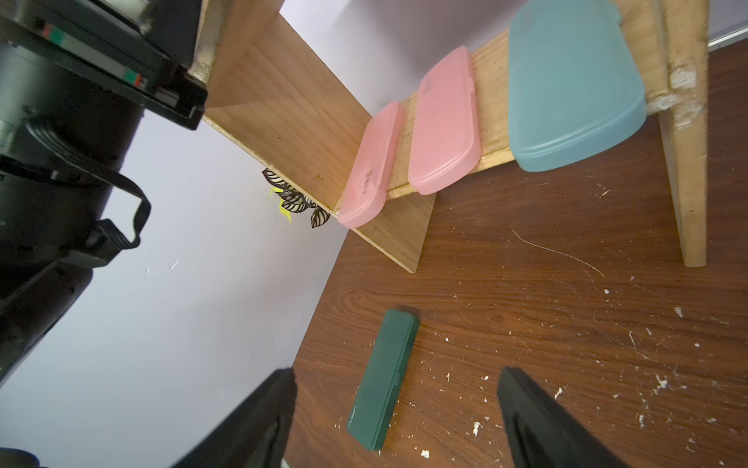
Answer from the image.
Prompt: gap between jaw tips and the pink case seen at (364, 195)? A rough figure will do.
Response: 10 inches.

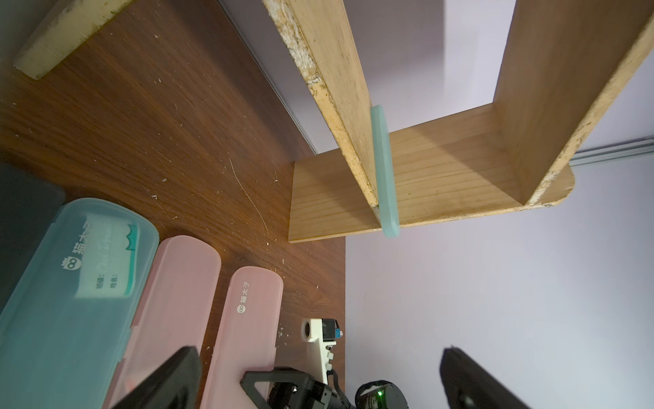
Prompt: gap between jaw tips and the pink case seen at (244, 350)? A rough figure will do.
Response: 10 inches.

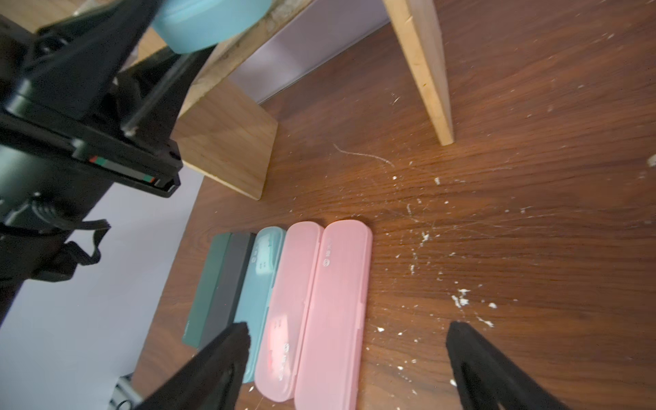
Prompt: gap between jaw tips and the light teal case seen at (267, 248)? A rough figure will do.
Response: 13 inches.

